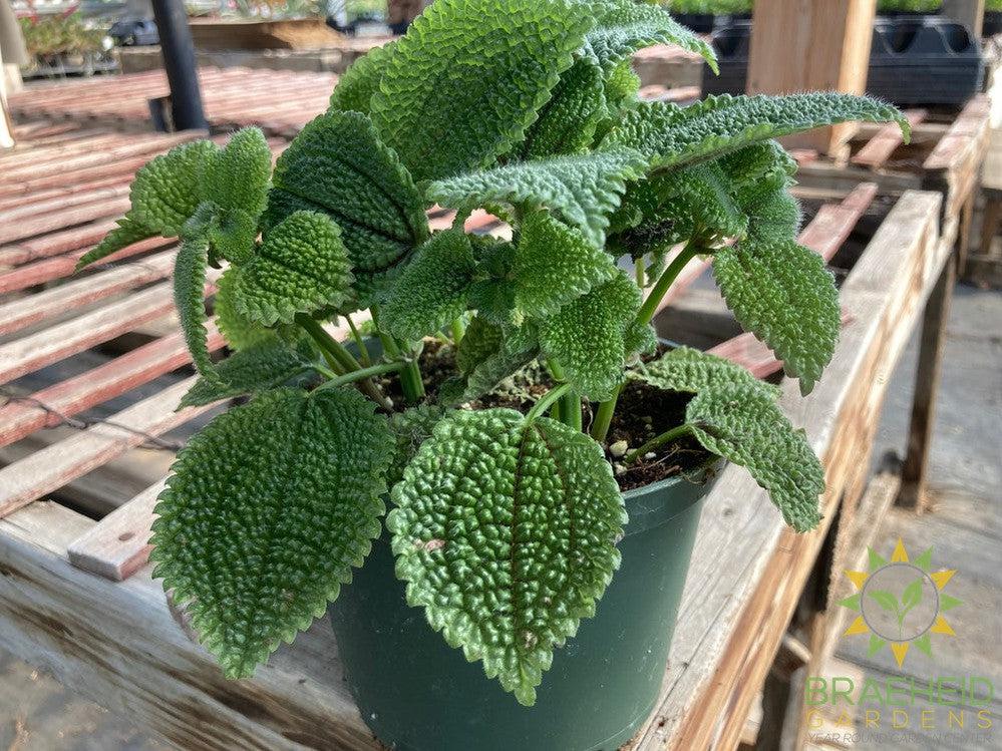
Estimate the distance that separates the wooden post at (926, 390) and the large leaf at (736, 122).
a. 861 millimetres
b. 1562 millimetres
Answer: b
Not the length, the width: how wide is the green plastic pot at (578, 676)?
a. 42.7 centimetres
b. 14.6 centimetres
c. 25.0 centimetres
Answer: b
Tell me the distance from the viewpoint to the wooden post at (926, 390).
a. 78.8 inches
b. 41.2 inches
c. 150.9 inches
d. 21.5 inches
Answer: a
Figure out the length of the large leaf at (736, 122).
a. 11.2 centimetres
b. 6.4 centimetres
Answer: a
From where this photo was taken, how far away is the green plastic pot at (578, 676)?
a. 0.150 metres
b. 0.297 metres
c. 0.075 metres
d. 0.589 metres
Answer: d
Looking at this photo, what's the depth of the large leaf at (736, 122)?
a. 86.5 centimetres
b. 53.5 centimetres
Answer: b
